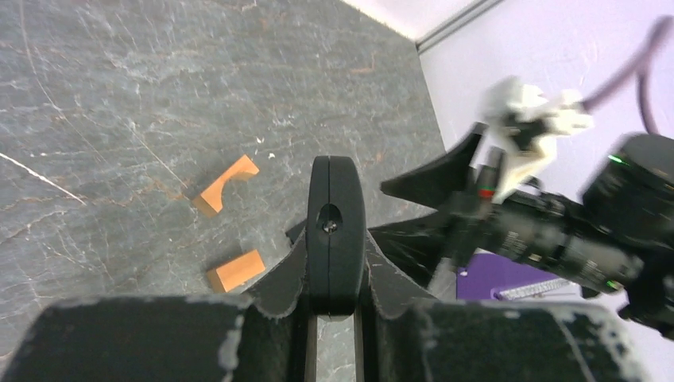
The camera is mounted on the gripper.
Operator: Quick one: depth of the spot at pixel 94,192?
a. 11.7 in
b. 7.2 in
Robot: a
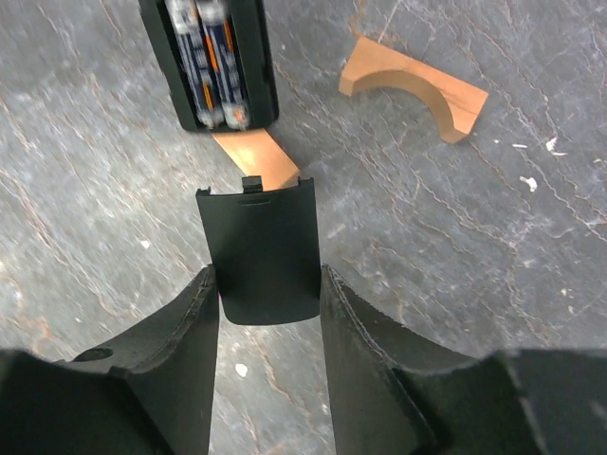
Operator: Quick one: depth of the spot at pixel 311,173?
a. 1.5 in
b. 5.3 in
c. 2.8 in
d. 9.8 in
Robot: d
